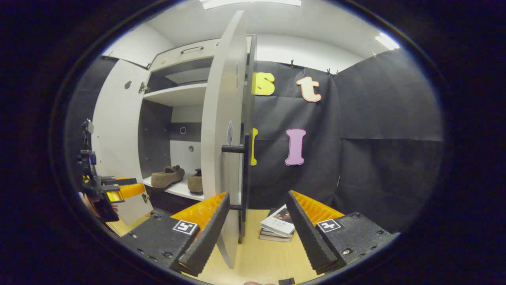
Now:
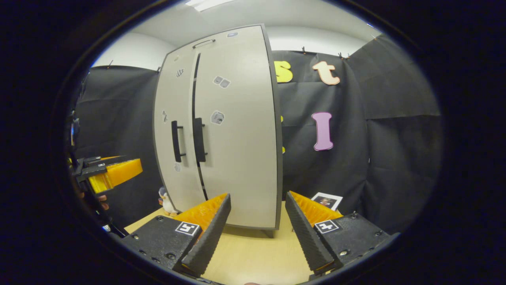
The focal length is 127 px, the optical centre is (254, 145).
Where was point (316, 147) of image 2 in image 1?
[287, 162]
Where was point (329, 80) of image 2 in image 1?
[309, 97]
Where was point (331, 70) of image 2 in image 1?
[314, 87]
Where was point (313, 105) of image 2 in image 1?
[289, 121]
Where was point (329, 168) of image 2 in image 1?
[298, 182]
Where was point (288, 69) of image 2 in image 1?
[272, 81]
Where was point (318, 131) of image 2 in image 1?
[290, 147]
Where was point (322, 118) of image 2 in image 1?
[296, 135]
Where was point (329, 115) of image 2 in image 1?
[303, 132]
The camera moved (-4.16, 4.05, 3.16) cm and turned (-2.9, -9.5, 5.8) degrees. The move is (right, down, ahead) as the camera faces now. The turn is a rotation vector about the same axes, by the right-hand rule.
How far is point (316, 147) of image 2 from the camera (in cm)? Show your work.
Same point in image 1: (287, 162)
Lens distortion: too large to triangulate
Depth by eye ≈ 74.0 cm
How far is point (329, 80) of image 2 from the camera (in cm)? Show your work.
Same point in image 1: (309, 97)
Lens distortion: too large to triangulate
Depth by eye ≈ 65.8 cm
